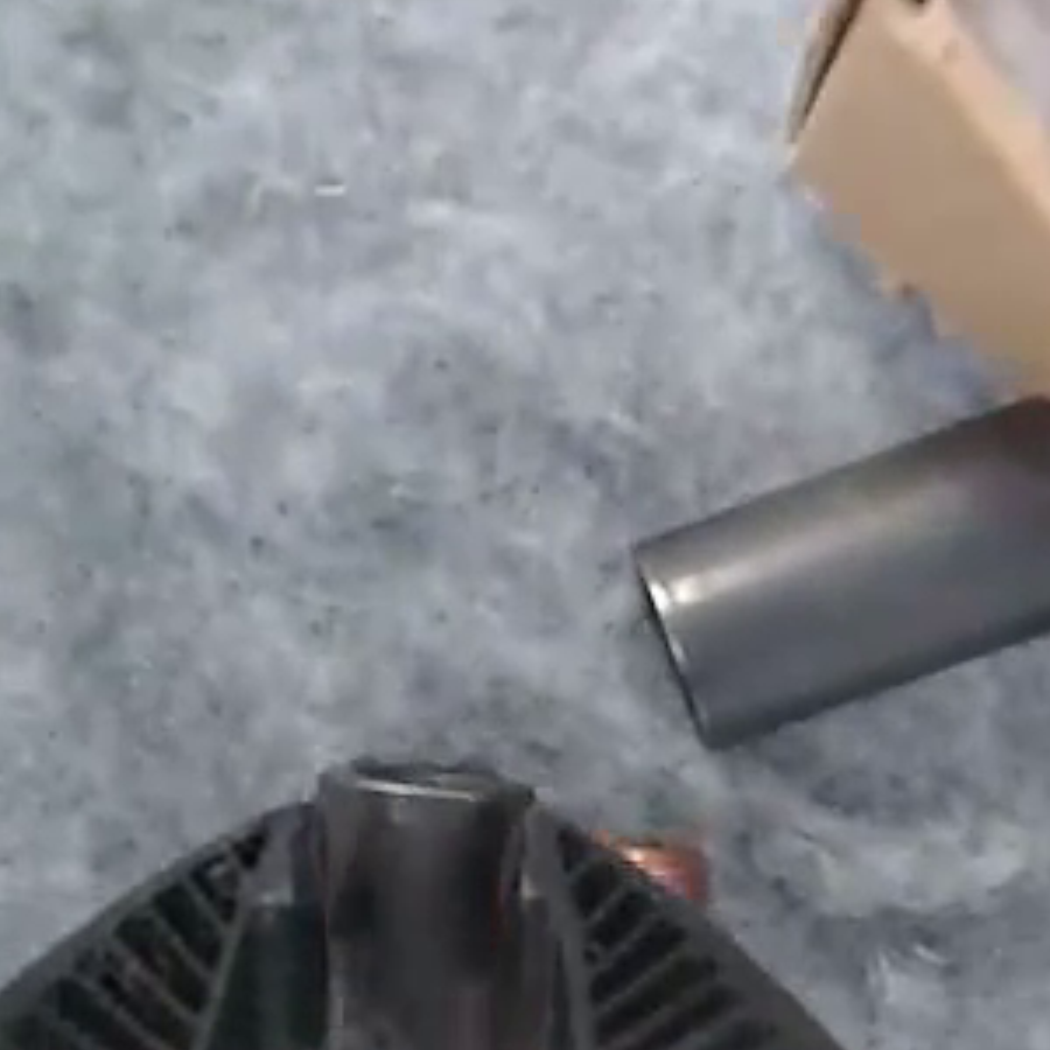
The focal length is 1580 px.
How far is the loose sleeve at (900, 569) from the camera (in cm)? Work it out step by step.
Physical span ≈ 1.8 cm
Endpoints: (861, 464), (938, 671)
Span in the image = √((938 − 861)² + (671 − 464)²) = 221 px
Depth = focal length × physical span / span in the image = 1580 × 1.8 / 221 = 12.9 cm
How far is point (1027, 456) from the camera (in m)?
0.124
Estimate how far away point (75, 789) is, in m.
0.148
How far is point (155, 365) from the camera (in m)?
0.148
